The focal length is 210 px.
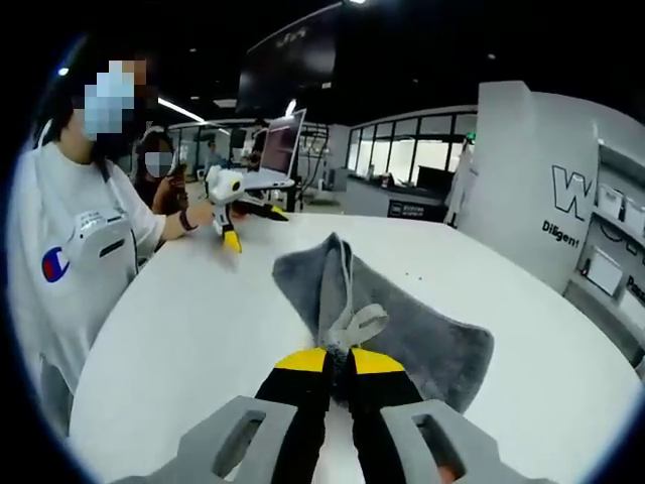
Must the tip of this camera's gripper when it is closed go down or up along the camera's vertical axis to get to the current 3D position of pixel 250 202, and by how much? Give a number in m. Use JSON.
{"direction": "up", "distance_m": 0.175}

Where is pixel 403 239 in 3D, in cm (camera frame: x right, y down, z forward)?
(22.9, -4.3, 68.9)

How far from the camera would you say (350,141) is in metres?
5.822

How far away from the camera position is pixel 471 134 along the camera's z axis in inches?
100.81

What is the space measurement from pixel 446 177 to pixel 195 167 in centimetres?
684.7

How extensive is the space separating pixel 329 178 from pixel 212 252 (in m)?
5.179

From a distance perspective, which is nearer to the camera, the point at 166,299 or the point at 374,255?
the point at 166,299

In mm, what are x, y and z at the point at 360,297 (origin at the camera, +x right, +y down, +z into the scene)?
(38, 71, 322)

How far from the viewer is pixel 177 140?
4.677 metres

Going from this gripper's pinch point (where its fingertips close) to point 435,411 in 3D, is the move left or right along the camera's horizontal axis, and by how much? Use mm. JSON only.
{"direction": "right", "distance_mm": 21}

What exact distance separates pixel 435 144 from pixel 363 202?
7.141 ft

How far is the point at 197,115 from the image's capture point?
4.332 meters

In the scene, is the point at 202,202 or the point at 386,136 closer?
the point at 202,202

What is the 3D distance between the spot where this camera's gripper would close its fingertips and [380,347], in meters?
0.139

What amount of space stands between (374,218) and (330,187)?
448.6 cm

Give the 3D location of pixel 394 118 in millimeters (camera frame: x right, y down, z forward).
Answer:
(1429, -3238, 4259)

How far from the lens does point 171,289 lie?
28.9cm

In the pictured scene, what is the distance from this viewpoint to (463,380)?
7.23 inches

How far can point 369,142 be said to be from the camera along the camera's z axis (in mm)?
5393

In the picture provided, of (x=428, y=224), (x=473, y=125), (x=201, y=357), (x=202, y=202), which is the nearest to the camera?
(x=201, y=357)

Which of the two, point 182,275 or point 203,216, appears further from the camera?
point 203,216

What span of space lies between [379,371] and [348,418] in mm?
137

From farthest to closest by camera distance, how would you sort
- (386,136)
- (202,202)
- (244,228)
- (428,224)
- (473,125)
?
(386,136)
(473,125)
(428,224)
(244,228)
(202,202)

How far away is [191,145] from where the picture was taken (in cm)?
494.1

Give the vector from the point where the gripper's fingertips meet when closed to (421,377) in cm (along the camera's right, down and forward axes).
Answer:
(8.7, 8.7, 6.9)

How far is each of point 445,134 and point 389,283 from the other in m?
3.983

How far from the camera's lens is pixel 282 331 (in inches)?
10.50
